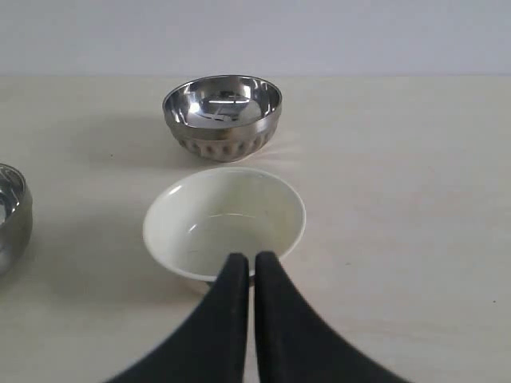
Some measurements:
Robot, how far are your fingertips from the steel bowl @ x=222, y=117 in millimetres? 389 millimeters
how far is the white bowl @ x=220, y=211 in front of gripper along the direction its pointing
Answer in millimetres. 240 millimeters
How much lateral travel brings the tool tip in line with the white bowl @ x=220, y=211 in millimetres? Left 29 millimeters
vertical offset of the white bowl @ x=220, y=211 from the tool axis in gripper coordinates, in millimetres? Down 92 millimeters
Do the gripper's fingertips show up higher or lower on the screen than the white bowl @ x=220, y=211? Lower
